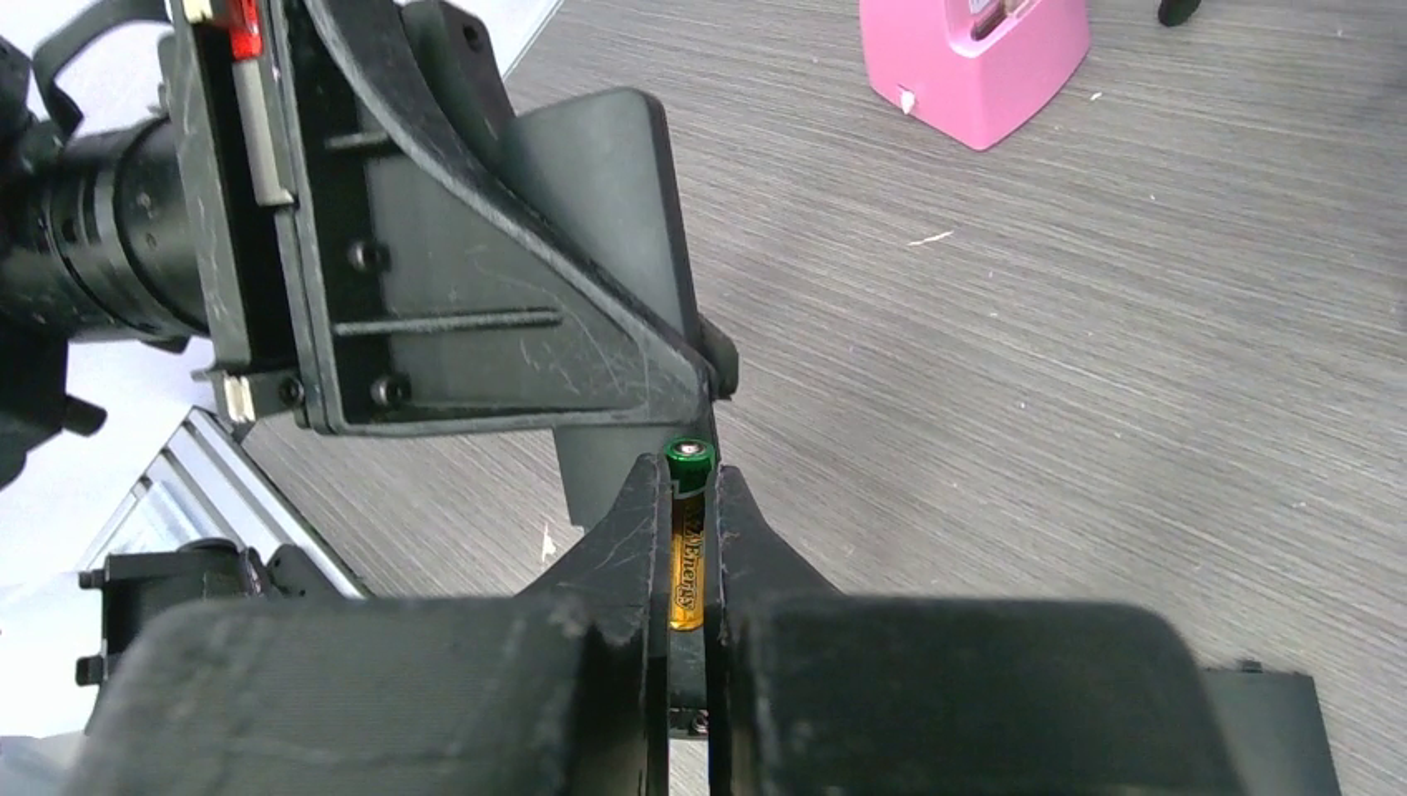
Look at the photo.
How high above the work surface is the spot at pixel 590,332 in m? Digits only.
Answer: 0.256
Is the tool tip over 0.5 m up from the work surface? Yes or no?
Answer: No.
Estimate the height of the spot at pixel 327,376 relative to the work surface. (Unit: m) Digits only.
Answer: 0.273
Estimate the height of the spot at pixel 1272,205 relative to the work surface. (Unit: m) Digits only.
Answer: 0.000
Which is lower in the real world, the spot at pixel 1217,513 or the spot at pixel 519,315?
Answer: spot at pixel 1217,513
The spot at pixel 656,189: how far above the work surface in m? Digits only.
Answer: 0.262
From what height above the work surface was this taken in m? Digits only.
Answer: 0.369
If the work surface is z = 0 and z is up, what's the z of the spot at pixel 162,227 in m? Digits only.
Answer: 0.292
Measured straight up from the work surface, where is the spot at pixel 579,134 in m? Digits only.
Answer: 0.272
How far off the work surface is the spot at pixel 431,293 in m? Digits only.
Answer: 0.267
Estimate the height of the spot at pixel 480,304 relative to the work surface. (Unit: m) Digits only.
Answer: 0.263
